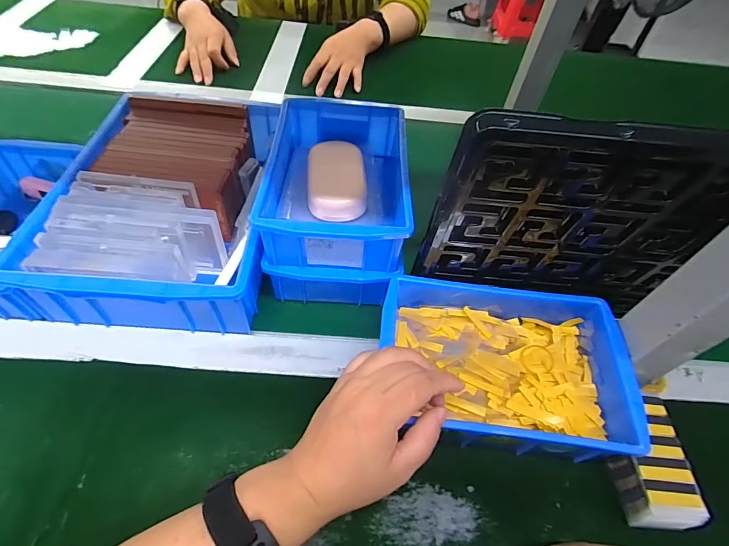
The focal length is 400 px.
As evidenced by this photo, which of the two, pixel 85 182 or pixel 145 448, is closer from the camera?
pixel 145 448

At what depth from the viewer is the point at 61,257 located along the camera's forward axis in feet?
1.157

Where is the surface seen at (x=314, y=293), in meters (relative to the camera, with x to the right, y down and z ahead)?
(-0.050, 0.020, 0.403)

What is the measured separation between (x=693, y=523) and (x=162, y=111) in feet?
2.074

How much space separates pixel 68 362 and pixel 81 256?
0.313 feet

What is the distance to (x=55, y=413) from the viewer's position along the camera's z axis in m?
0.327

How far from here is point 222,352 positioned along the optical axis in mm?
370

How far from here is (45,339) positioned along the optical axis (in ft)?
1.200

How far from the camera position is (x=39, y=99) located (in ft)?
1.964

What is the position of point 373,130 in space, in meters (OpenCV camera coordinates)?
(0.010, -0.161, 0.451)

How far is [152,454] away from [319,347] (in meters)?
0.159

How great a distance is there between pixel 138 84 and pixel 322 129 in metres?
0.391

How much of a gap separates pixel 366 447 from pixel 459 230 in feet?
0.552

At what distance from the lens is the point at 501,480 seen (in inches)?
12.76

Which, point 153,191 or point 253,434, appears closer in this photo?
point 253,434

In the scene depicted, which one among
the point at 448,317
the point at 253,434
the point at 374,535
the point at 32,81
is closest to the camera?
the point at 374,535

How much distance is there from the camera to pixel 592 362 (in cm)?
35.4

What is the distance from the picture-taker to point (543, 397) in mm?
330

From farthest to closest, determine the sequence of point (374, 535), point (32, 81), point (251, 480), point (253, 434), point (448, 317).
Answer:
point (32, 81), point (448, 317), point (253, 434), point (374, 535), point (251, 480)

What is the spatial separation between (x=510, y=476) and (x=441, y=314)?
144mm

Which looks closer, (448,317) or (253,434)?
(253,434)

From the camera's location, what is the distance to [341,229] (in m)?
0.326

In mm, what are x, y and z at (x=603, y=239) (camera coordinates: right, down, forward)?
(181, -25, 302)
